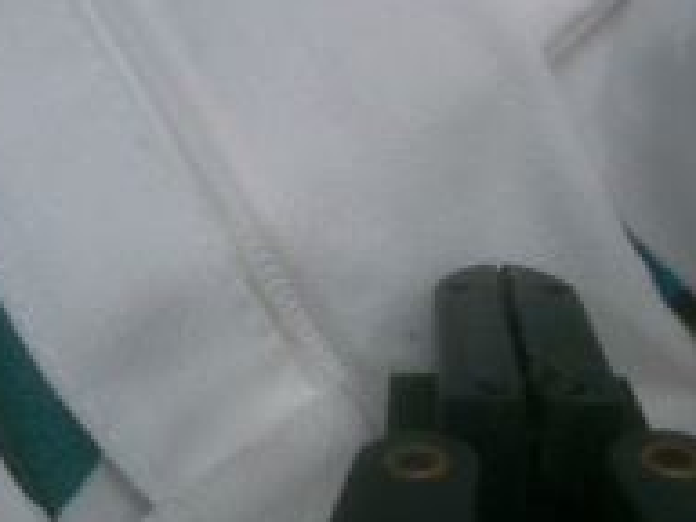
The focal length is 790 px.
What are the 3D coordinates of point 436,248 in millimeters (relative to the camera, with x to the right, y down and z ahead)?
(16, -2, 135)

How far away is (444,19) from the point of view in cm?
15.0

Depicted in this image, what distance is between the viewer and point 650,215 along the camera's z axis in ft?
0.508

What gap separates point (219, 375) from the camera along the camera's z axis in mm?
117

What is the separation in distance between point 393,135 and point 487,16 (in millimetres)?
31

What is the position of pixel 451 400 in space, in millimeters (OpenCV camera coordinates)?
(10, 14, 77)

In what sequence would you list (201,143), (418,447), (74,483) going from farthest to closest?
(201,143)
(74,483)
(418,447)

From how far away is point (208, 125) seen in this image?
0.141 metres

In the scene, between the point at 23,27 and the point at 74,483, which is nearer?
the point at 74,483

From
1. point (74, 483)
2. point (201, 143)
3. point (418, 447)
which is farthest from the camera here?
point (201, 143)

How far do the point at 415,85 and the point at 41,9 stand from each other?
0.070 metres

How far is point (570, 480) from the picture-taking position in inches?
2.94

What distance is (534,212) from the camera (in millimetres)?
140

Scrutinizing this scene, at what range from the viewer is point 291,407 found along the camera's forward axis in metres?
0.116

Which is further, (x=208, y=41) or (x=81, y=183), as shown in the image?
(x=208, y=41)

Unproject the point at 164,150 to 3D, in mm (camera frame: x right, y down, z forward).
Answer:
(-30, -19, 136)

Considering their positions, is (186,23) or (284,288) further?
(186,23)

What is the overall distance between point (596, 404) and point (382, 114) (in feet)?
0.274

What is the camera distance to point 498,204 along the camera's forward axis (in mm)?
140

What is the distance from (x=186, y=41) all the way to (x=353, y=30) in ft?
0.103

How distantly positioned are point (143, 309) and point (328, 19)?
0.231 feet

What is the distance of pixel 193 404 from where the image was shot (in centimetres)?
11.5
